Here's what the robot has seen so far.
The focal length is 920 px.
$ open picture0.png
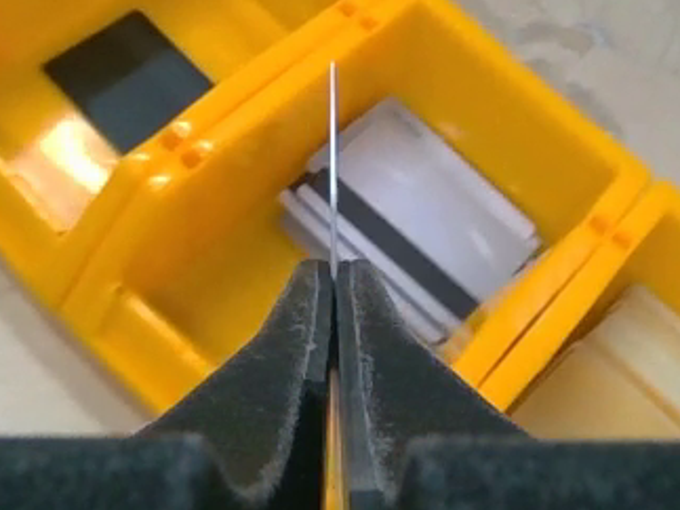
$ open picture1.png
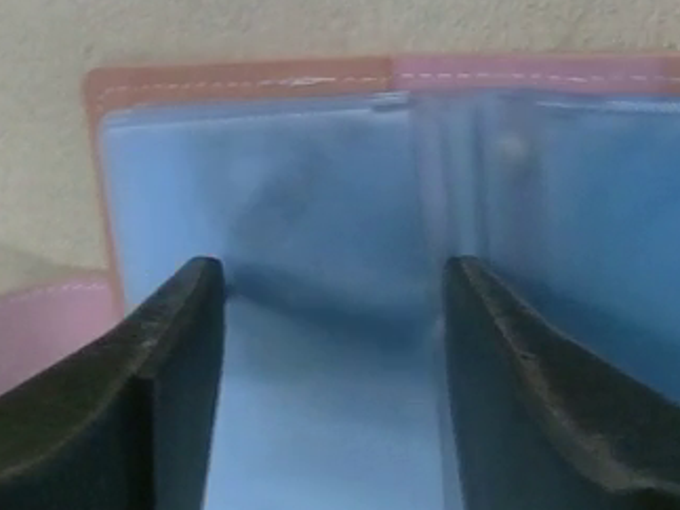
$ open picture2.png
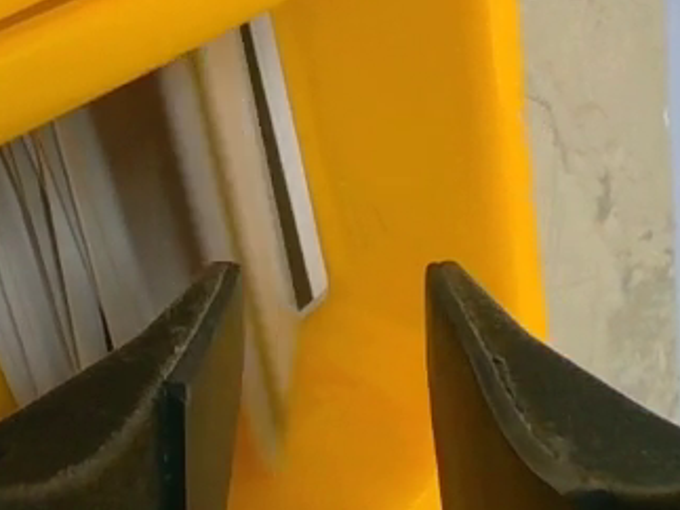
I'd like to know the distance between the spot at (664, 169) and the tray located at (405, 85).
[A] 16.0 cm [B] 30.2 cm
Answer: B
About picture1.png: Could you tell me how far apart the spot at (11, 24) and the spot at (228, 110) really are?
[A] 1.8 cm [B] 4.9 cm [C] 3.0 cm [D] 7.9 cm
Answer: B
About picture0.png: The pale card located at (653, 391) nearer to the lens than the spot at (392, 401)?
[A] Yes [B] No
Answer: B
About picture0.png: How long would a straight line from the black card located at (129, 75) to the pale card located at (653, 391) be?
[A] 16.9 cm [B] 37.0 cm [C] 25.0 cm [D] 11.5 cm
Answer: C
